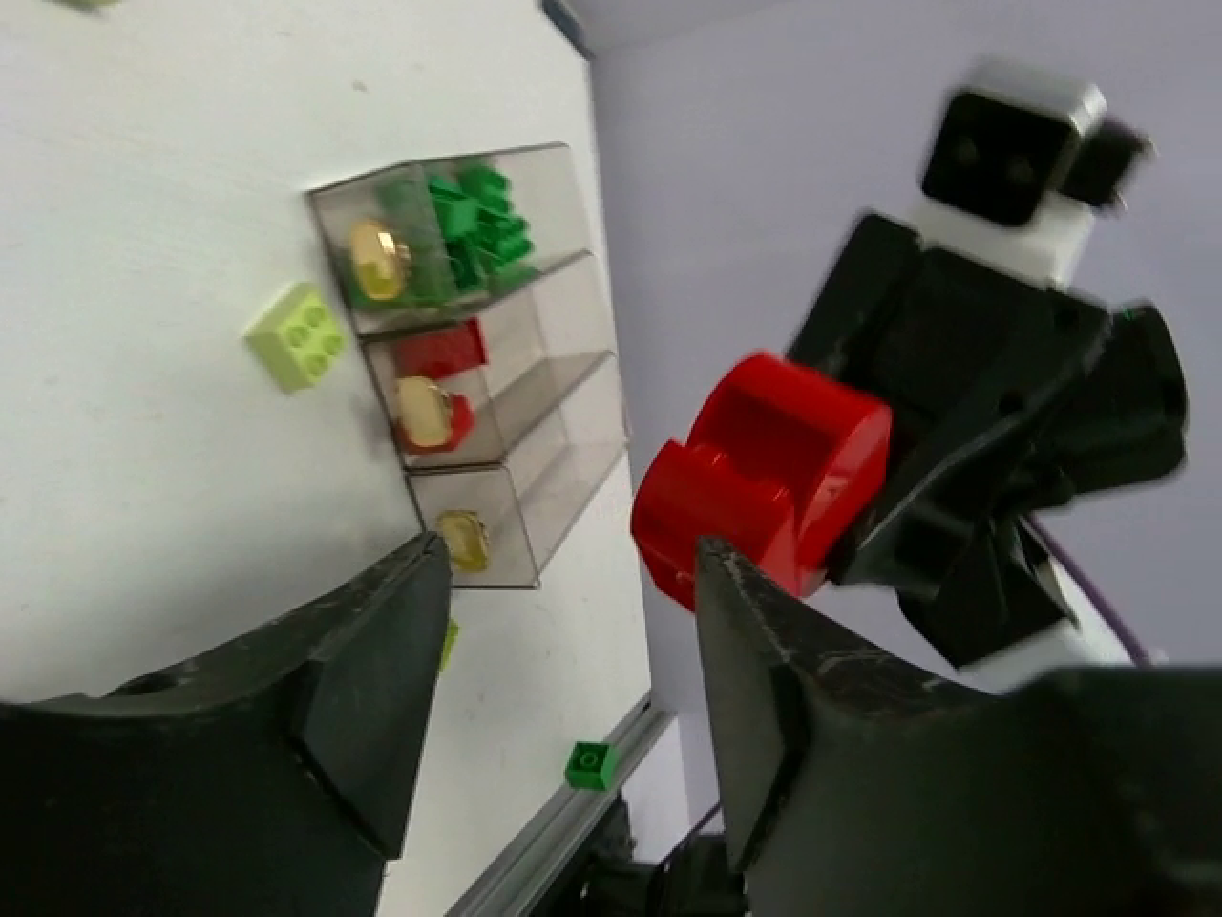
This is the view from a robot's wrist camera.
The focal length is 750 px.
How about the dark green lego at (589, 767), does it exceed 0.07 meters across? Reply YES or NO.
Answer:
NO
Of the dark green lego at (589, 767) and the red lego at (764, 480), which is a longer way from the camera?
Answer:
The dark green lego
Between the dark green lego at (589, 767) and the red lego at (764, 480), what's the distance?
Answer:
0.498 meters
